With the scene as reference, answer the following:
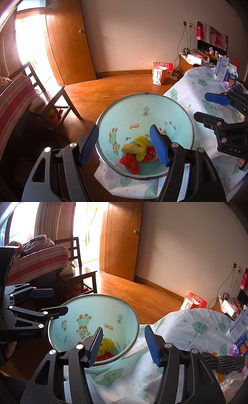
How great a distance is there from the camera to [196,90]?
0.779 feet

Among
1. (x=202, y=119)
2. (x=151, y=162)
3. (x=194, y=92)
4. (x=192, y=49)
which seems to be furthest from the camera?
(x=192, y=49)

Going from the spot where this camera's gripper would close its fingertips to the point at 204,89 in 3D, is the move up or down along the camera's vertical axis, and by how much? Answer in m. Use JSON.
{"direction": "up", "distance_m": 0.077}

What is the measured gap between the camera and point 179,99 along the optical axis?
294 mm

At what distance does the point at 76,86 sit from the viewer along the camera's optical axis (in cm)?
169.0

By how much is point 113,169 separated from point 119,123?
0.174 m

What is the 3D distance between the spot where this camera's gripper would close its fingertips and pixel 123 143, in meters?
0.259

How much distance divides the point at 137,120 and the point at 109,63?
155.7 cm

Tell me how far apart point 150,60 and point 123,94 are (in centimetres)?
82.2

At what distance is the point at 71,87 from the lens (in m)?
1.682

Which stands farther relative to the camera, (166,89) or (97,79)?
(97,79)

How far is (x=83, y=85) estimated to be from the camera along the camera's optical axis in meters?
1.647

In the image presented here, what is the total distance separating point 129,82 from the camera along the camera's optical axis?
153.1cm

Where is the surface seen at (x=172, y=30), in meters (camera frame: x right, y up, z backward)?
(0.805, 1.191, -1.109)

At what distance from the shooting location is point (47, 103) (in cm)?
59.4

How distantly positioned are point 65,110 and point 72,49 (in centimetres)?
105.7

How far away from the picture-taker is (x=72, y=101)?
4.383 ft

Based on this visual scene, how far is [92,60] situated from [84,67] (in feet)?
0.682

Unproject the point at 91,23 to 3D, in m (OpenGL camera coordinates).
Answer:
(-0.543, 1.313, -1.135)

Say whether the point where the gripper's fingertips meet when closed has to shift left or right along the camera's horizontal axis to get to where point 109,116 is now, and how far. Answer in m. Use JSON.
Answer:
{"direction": "left", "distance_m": 0.037}

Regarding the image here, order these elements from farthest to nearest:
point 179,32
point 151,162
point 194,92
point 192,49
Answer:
point 192,49 > point 179,32 > point 151,162 > point 194,92

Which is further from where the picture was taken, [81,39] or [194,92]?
[81,39]

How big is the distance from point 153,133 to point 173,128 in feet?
0.659

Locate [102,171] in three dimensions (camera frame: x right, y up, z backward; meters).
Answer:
(-0.088, -0.281, -0.305)

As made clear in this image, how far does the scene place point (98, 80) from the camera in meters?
1.718

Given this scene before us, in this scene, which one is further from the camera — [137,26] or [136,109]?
[137,26]

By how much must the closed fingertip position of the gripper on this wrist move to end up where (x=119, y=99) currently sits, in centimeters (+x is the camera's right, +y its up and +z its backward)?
(-1.3, 4.1, -13.0)
